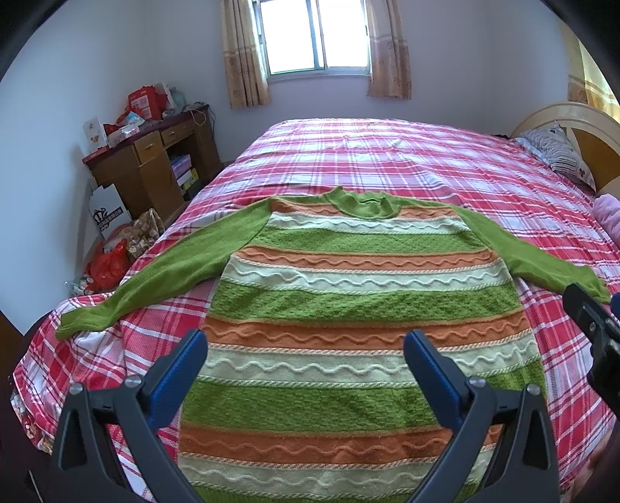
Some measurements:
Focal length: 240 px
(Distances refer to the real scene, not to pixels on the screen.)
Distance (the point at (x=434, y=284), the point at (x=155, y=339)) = 34.4 cm
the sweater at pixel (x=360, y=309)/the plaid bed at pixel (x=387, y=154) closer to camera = the sweater
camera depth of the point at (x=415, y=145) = 68.2 cm
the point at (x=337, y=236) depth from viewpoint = 34.4 cm
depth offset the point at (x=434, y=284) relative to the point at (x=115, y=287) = -89.1 cm
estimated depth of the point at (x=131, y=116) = 118.0 cm
